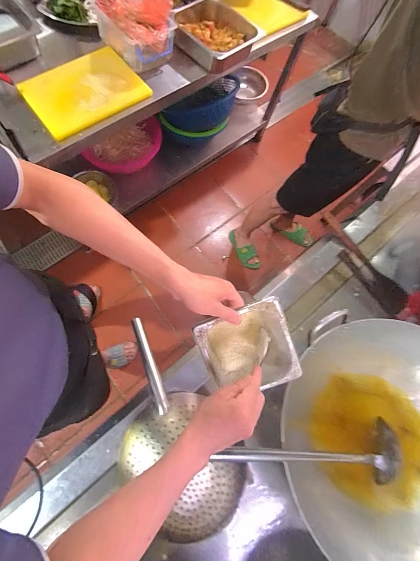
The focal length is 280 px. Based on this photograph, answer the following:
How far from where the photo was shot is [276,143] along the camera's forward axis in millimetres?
2286

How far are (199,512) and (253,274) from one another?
129.2 centimetres

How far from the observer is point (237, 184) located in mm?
2509

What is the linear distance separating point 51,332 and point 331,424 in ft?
2.184

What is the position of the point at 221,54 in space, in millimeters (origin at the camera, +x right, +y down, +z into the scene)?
(40, -853, 956)

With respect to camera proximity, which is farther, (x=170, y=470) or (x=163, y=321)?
(x=163, y=321)

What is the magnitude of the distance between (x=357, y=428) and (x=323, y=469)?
124 mm

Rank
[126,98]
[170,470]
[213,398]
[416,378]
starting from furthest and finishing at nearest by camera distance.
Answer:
[126,98]
[416,378]
[213,398]
[170,470]

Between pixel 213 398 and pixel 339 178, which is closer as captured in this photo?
pixel 213 398

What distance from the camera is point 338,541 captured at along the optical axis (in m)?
0.631

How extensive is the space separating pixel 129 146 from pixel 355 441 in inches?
63.96

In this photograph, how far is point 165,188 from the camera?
1674mm

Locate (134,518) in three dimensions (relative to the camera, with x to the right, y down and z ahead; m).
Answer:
(-0.102, 0.300, 0.384)

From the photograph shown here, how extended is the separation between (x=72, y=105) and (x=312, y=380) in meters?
1.149

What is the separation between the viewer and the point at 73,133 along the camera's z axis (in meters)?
0.865

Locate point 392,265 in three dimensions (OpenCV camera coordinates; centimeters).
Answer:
(56.7, -6.1, 96.4)

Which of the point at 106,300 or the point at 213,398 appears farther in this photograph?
the point at 106,300

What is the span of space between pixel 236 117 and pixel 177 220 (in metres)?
0.828

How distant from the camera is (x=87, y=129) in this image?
2.867ft

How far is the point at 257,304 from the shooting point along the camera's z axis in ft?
1.686

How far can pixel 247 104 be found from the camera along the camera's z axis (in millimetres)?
1812

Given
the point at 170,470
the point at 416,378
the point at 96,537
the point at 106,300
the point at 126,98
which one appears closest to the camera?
the point at 96,537

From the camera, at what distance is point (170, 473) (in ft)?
1.373
